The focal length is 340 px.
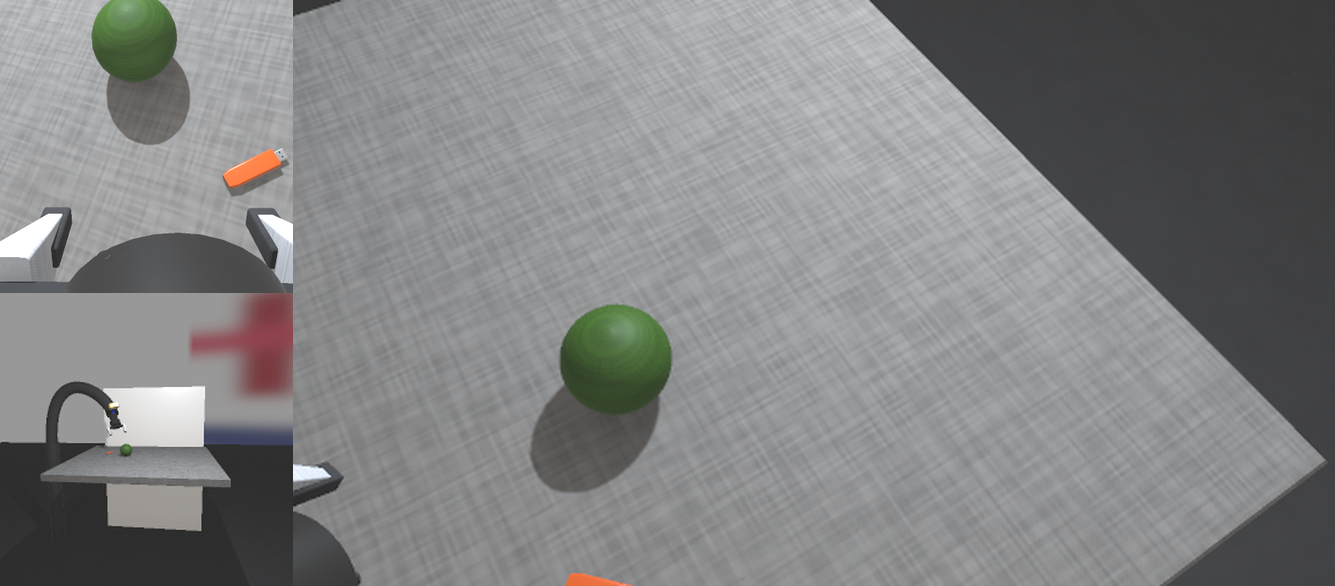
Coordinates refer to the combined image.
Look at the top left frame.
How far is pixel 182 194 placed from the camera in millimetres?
243

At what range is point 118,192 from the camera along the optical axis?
250mm

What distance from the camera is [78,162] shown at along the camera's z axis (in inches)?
10.34

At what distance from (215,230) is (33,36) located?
23.2cm

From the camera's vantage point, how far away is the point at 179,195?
0.243m

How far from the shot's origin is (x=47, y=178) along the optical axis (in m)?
0.262

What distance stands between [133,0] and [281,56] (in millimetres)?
122

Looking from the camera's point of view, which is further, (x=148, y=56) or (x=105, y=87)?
(x=105, y=87)

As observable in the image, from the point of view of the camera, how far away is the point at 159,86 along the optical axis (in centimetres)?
27.4

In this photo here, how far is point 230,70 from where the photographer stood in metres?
0.269

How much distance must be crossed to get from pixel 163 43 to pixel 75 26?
11.3cm

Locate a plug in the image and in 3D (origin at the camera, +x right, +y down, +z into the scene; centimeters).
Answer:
[254, 168], at (7.3, 1.5, 23.5)

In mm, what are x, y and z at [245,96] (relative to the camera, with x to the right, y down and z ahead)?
(75, -38, 260)

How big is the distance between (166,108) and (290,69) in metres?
0.097

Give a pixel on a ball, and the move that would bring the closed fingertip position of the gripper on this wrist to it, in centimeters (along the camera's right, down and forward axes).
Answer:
(134,39), offset (-1.3, -9.9, 8.3)

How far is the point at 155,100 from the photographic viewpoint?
0.270m

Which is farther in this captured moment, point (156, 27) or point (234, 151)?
point (234, 151)

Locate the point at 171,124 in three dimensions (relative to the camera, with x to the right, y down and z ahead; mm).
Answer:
(19, -17, 262)

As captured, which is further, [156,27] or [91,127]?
[91,127]
